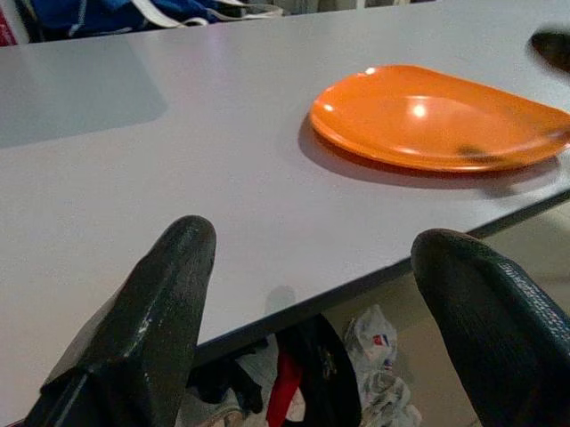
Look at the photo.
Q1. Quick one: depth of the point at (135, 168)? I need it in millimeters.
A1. About 274 mm

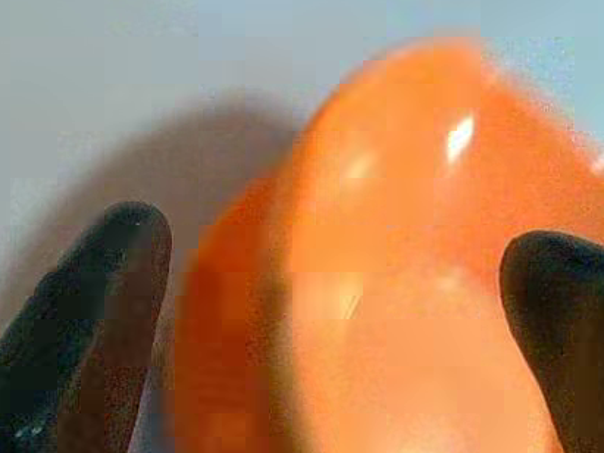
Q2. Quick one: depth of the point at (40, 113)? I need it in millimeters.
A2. About 172 mm

